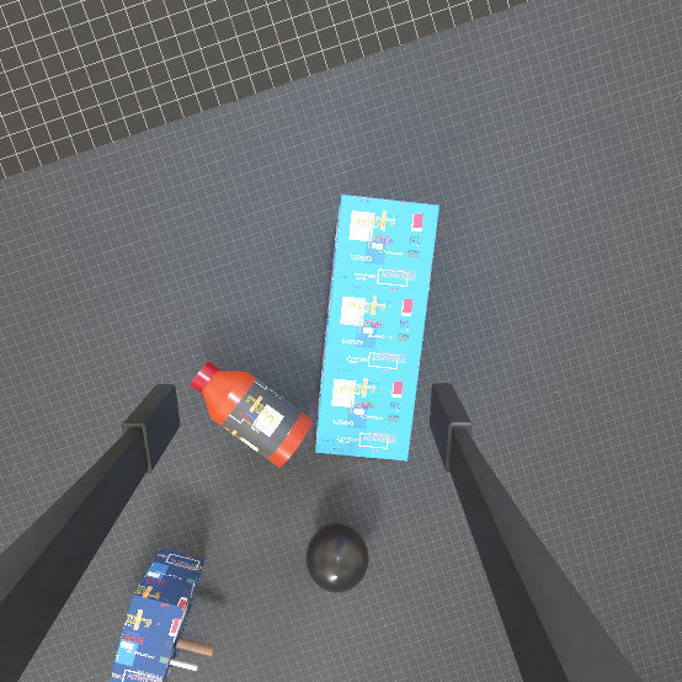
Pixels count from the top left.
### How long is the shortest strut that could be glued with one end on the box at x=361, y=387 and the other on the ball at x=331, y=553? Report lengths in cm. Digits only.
11.7

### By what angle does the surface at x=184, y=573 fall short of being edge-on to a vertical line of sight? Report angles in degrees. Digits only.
0

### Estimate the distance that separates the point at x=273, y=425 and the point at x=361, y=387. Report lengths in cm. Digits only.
12.7

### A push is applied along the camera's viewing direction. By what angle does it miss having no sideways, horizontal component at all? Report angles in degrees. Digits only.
7

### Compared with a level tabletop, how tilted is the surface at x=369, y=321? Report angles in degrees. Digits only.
0

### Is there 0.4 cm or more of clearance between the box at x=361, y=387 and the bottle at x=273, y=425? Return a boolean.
True

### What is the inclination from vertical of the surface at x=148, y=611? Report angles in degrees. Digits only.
90

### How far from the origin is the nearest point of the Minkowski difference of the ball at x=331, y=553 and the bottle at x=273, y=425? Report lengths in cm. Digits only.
8.6

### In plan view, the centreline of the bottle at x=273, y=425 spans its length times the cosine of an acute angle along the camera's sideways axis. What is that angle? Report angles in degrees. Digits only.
37

